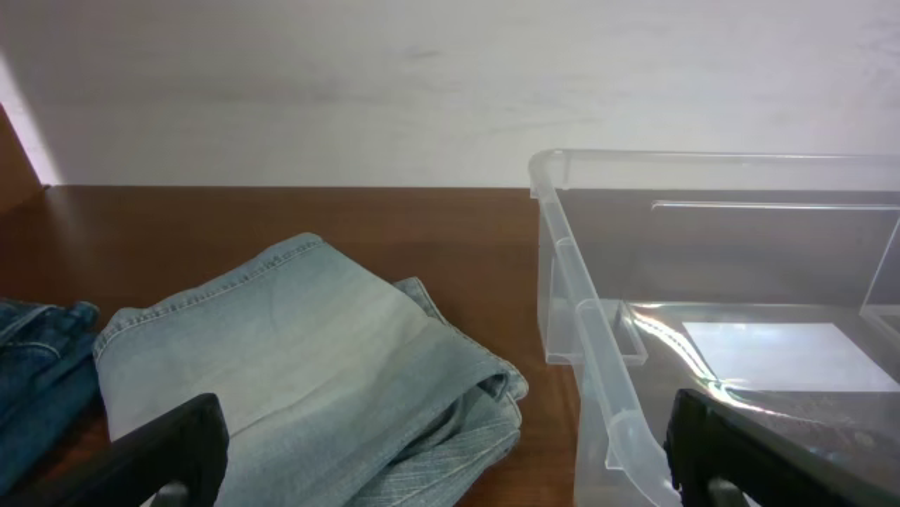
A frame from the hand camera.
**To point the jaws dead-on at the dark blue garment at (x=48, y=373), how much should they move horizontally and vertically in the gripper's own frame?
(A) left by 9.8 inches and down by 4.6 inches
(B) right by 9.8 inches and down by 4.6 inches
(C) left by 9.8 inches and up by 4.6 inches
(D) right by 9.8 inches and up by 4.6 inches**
A

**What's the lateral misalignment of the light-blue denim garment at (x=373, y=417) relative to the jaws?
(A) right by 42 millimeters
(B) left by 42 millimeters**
B

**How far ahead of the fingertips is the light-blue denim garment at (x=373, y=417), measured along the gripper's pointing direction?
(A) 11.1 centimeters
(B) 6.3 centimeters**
A

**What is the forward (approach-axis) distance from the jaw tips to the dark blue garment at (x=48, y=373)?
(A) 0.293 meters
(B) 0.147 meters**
B

